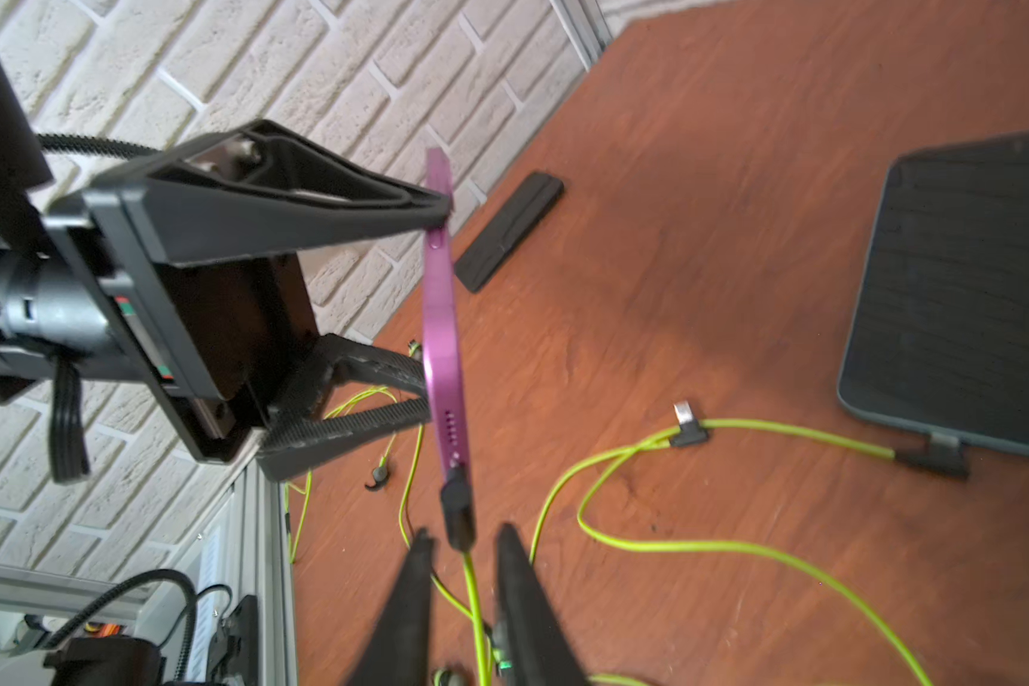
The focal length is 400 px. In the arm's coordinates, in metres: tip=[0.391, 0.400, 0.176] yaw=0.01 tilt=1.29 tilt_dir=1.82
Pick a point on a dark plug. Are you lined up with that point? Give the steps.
Dark plug: at (456, 509)
Where the gripper would land if lowered vertically: (689, 631)
Error right in the image: about -0.001 m
Error up in the image: about 0.007 m
Image right, in the arm's axes = (cos(yaw), sin(yaw)) = (cos(0.01), sin(0.01)) = (1.000, 0.010)
Image up, in the arm's axes = (-sin(yaw), cos(yaw)) = (-0.010, 1.000)
Move = error right * image right + error up * image up = -0.001 * (1.000, 0.010) + 0.007 * (-0.010, 1.000) = (-0.001, 0.007) m
Target = tip + move = (0.391, 0.400) + (-0.001, 0.007) = (0.390, 0.407) m
Length of the move = sqrt((-0.001)^2 + 0.007^2) = 0.007 m
Lined up (within 0.02 m)? 0.007 < 0.02, so yes
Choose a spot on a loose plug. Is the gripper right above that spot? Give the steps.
Loose plug: at (686, 427)
Where the gripper would land if lowered vertically: (689, 631)
Error right in the image: about 0.030 m
Error up in the image: about 0.081 m
Image right, in the arm's axes = (cos(yaw), sin(yaw)) = (cos(0.01), sin(0.01)) = (1.000, 0.010)
Image up, in the arm's axes = (-sin(yaw), cos(yaw)) = (-0.010, 1.000)
Move = error right * image right + error up * image up = 0.030 * (1.000, 0.010) + 0.081 * (-0.010, 1.000) = (0.029, 0.081) m
Target = tip + move = (0.391, 0.400) + (0.029, 0.081) = (0.420, 0.481) m
Length of the move = sqrt(0.029^2 + 0.081^2) = 0.086 m
Lined up (within 0.02 m)? 0.086 >= 0.02, so no
